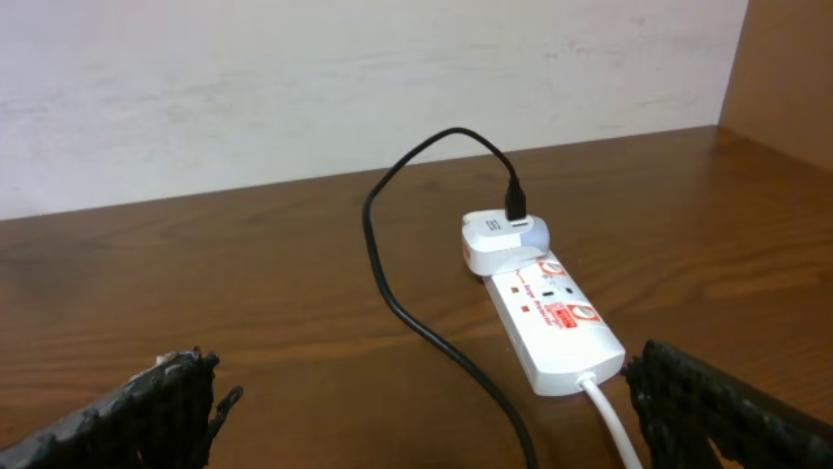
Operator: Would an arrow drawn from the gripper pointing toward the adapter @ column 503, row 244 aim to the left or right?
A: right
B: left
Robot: A
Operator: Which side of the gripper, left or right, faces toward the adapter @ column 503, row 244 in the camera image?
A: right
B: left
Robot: A
